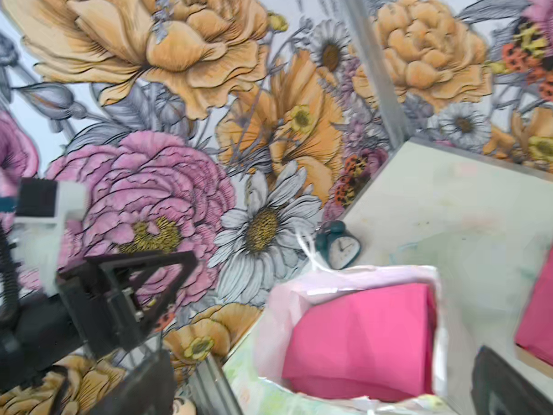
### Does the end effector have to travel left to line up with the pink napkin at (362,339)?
no

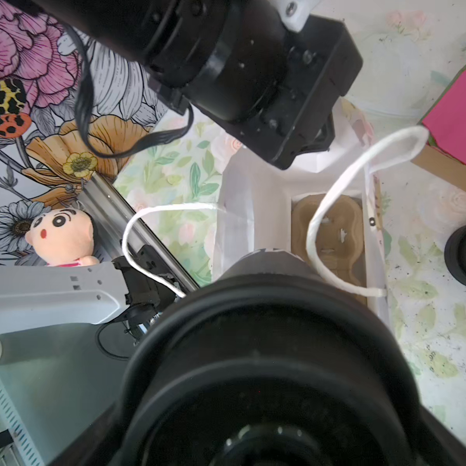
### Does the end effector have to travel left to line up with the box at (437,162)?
no

